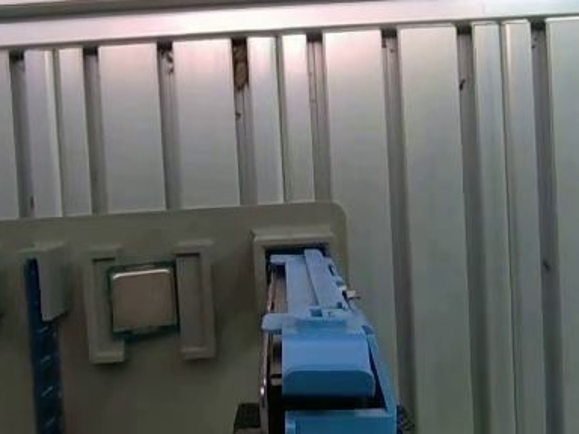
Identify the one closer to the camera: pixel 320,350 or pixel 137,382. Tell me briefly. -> Pixel 320,350 is in front.
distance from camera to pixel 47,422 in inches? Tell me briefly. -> Approximately 12 in.
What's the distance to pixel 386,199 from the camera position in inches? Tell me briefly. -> About 13 in.
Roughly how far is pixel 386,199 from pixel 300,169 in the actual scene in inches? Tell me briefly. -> The distance is about 2 in.
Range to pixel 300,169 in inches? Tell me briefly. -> Depth: 13 in.
